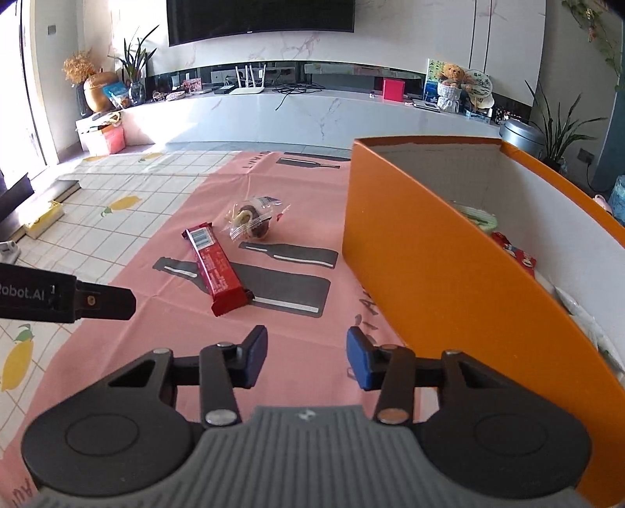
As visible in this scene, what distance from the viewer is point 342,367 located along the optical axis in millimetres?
196

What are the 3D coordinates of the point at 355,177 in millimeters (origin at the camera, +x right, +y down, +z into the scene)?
(36, -67, 217)

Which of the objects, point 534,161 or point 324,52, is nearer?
point 534,161

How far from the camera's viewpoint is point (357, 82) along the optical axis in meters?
1.55

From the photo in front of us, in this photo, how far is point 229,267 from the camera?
24.7 centimetres

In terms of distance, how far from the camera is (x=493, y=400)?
0.06 m

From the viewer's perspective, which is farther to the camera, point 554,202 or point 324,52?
point 324,52

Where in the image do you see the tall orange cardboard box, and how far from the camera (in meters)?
(430, 274), 0.162 meters

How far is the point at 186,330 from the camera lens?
215 millimetres

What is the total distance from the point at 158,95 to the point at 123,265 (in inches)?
80.75

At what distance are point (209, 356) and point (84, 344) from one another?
20.1 cm

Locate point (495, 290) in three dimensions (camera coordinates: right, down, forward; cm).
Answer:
(8.8, 1.2, 11.7)

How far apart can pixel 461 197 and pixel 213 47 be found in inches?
78.11

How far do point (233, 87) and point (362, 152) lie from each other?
1.82 meters

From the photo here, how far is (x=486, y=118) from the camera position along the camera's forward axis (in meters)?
1.32

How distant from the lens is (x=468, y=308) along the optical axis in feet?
0.45

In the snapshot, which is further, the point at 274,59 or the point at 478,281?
the point at 274,59

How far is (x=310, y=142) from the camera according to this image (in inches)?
62.80
